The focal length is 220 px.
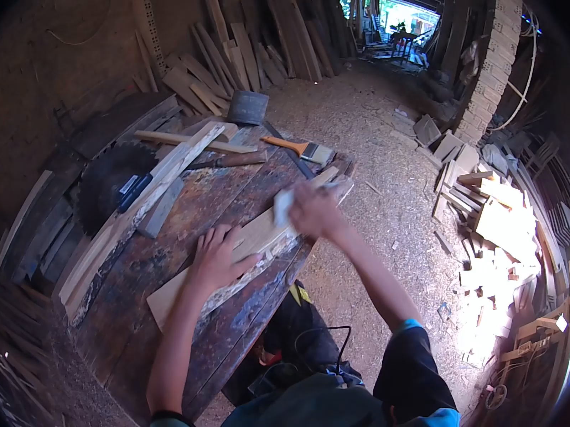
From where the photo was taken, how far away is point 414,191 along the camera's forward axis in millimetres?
1447

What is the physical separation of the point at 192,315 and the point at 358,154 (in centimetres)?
164.4

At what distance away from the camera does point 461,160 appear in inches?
54.85

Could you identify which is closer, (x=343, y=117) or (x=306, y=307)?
(x=306, y=307)

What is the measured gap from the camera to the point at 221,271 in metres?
0.326

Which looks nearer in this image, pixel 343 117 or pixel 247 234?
pixel 247 234

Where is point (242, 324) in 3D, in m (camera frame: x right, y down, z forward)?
(-0.069, 0.186, 0.330)

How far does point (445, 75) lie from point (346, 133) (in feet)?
7.209

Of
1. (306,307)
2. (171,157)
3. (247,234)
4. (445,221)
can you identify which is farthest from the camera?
(445,221)

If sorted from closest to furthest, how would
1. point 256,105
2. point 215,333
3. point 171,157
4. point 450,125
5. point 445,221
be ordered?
point 215,333 < point 171,157 < point 256,105 < point 445,221 < point 450,125

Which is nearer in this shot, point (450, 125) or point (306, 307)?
point (306, 307)

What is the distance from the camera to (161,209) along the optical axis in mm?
419

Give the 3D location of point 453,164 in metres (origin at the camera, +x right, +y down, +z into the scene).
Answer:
(1.440, -0.423, 1.428)

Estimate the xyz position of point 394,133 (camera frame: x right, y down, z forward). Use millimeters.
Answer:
(1078, -784, 1851)

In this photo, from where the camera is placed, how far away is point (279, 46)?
2.125 m

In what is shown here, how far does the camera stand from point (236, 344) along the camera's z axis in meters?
0.306

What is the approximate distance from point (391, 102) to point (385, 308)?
8.853 ft

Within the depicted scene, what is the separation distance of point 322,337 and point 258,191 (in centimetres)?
38.8

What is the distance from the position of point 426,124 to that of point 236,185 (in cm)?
212.9

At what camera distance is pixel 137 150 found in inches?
17.74

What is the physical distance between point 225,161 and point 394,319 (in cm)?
48.6

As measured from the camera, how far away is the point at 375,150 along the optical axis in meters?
1.675

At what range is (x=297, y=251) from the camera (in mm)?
409
